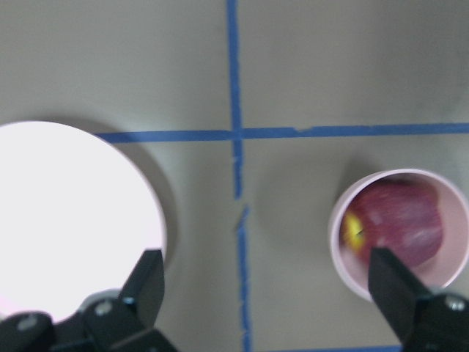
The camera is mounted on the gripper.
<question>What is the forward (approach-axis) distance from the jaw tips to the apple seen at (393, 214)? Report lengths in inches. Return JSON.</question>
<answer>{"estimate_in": 5.2}</answer>
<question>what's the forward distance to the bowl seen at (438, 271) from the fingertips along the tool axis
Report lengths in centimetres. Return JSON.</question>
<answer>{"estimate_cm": 13.5}</answer>
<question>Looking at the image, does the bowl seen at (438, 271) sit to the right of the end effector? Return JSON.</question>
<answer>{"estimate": true}</answer>
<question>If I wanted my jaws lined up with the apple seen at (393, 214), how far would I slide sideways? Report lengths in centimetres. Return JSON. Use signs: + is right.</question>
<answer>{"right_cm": 11.5}</answer>
